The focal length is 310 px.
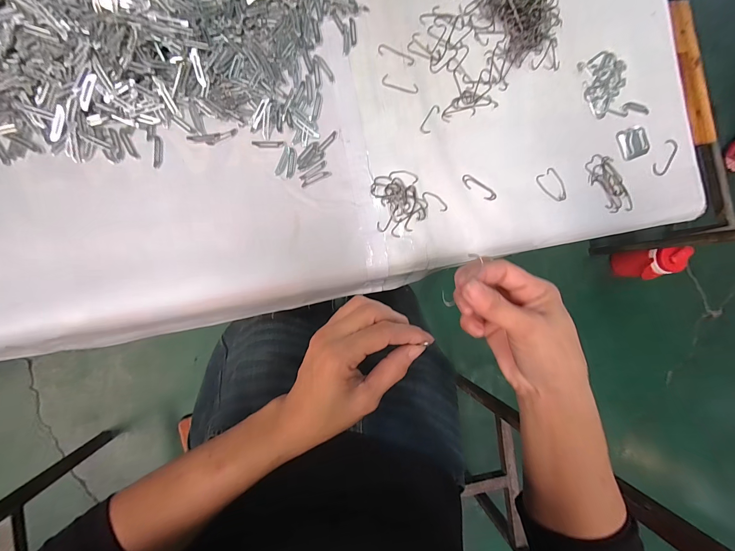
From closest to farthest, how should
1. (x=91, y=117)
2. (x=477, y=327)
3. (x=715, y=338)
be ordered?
(x=477, y=327) → (x=91, y=117) → (x=715, y=338)

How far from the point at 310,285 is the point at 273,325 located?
102mm

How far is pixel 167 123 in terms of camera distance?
0.315 metres

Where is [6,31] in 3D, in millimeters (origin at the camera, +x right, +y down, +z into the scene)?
(-322, -217, 278)

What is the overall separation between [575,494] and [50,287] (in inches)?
19.42

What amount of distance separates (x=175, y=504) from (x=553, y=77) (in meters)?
0.560

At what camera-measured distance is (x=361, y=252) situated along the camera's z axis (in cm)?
34.6

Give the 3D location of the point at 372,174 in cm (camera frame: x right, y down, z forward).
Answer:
(0.5, -11.2, 34.6)

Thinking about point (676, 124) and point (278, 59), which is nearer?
point (278, 59)

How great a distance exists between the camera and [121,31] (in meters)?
0.287

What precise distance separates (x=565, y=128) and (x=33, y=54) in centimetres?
55.3

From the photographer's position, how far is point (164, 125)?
0.314 meters

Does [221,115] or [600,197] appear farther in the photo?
[600,197]

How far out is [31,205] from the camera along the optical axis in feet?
0.981

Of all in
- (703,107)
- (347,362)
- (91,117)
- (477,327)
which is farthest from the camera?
(703,107)

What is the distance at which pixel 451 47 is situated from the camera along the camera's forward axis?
362 millimetres

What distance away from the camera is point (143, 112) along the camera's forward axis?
308mm

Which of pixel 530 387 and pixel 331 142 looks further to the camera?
pixel 331 142

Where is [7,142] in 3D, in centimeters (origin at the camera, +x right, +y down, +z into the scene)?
(-33.7, -12.5, 29.2)

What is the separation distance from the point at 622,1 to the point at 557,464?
1.756 ft

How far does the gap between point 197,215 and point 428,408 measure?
35.4 cm

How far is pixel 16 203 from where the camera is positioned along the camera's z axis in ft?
0.973

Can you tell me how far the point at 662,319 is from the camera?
1408 mm
